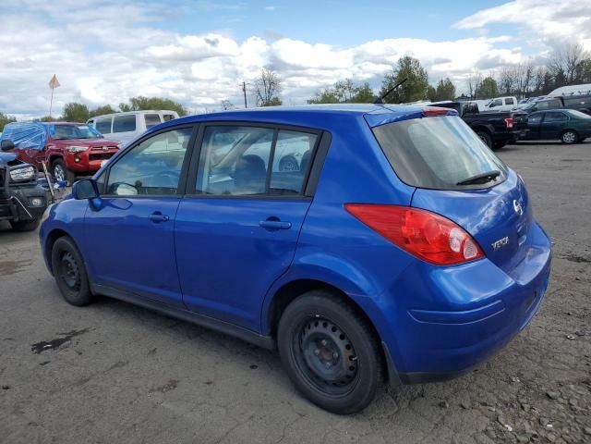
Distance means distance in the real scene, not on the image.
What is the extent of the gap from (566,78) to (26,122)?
7572cm

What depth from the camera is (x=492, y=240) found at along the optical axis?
2.74 meters

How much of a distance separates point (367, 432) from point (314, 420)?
0.31 m

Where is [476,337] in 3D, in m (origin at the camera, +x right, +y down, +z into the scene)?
(0.88, 0.56, 2.52)

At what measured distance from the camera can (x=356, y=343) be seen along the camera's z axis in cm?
272

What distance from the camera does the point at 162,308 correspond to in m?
3.90

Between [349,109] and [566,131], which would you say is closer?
[349,109]

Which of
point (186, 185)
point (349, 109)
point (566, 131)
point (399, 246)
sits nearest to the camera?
point (399, 246)

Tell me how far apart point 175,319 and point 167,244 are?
1.03 meters

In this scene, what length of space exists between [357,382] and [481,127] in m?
18.1

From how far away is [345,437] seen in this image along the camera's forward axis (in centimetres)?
272

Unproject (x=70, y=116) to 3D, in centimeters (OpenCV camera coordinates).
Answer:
(-3017, -1419, 6931)

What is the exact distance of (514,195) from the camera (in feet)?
10.4

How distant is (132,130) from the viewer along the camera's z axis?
16250mm

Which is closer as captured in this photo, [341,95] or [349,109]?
[349,109]

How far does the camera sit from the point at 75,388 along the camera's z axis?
131 inches

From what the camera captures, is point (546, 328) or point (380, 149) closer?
point (380, 149)

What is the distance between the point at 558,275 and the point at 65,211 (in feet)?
15.3

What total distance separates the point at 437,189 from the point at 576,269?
3187mm

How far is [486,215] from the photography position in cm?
276

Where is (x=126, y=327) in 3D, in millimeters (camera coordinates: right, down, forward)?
(-1403, 876, 4277)

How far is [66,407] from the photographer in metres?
3.10

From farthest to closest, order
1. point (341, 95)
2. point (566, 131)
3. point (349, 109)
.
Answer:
point (341, 95)
point (566, 131)
point (349, 109)
